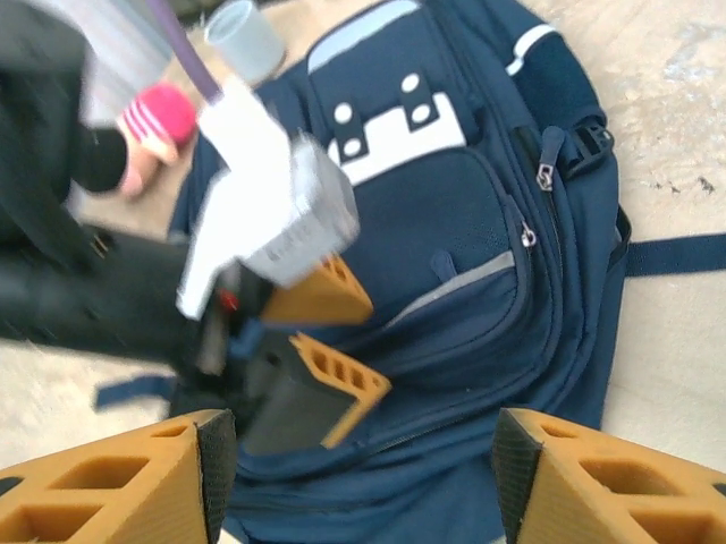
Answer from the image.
camera-to-point at (x=530, y=270) distance ... 24cm
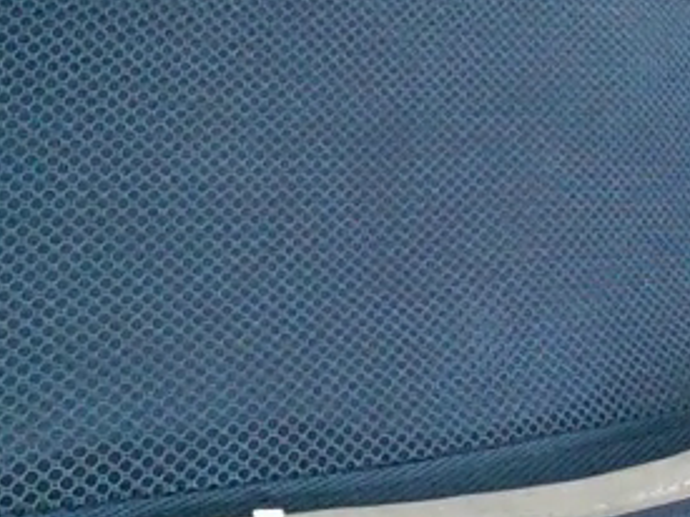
camera-to-point at (x=445, y=166) distance ... 16cm
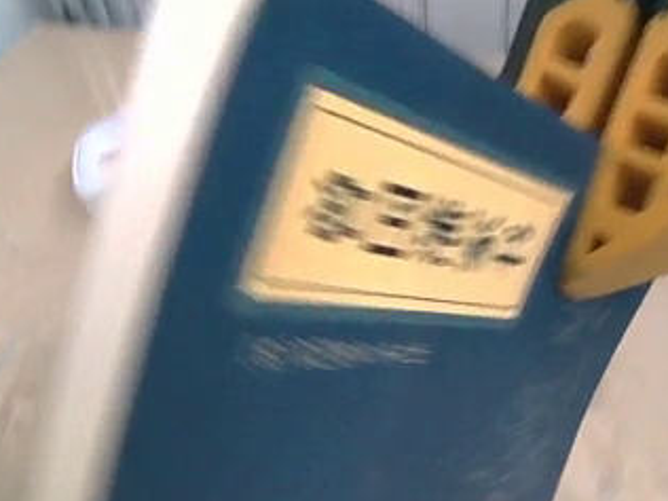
camera-to-point at (x=81, y=100) distance ... 73cm
